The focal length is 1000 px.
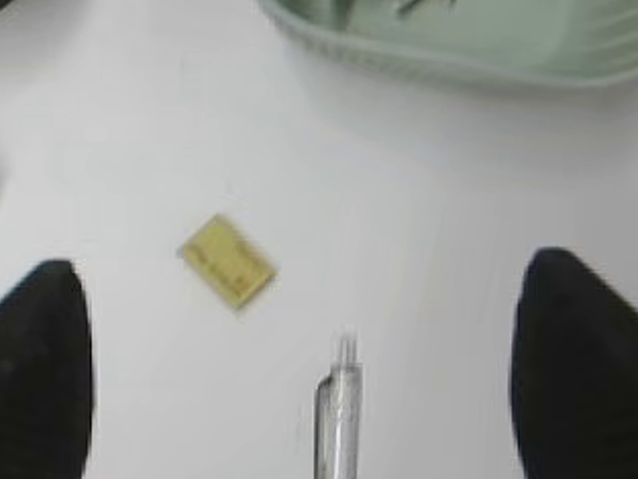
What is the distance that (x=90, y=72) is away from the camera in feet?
1.264

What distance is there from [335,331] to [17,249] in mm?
125

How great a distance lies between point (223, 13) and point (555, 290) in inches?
11.86

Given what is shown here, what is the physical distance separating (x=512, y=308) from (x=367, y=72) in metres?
0.107

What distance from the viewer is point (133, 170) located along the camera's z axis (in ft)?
1.267

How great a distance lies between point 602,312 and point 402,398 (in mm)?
291

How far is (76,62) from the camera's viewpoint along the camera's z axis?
38.5 cm

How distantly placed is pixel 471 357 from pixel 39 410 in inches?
11.95

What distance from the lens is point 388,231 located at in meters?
0.390

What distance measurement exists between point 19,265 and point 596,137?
0.750ft

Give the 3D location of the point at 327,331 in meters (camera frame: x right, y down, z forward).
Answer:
(0.003, 0.035, 0.389)

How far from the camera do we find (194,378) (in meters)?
0.387

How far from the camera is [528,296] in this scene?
11.4 centimetres

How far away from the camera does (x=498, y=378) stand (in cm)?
39.1

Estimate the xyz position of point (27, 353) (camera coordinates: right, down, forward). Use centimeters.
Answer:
(-2.8, 1.1, 9.7)

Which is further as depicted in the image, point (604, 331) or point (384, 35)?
point (384, 35)

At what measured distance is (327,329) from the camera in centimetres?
38.9

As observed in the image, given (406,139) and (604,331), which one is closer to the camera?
(604,331)

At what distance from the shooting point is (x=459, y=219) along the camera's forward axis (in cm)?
39.1

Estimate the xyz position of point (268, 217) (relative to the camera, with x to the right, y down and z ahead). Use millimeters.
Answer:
(-20, -9, 388)
